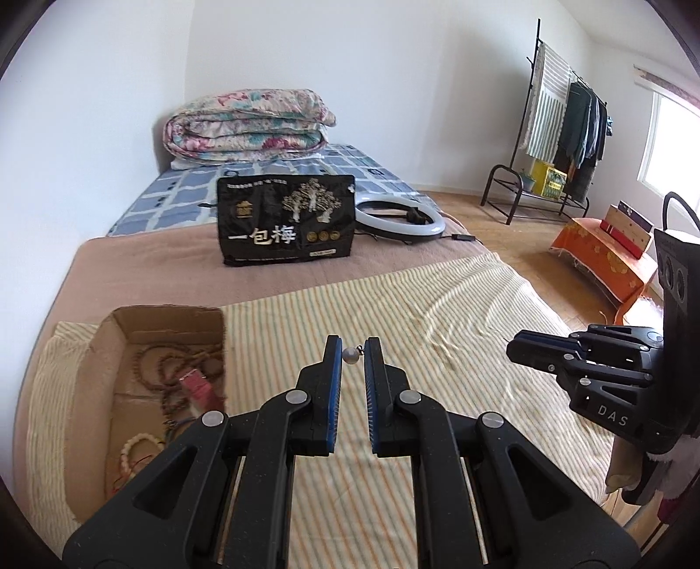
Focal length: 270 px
Q1. Please give distance of the folded quilt at (250, 127) from the black snack bag at (287, 221). Measure in cm. Roughly is fine.
A1. 79

Q2. Which is the more distant of the folded quilt at (250, 127) and the black snack bag at (287, 221)?
A2. folded quilt

Q3. What distance separates the clothes rack at (517, 191) from the camera? Measure in cm. Roughly is fine.
A3. 158

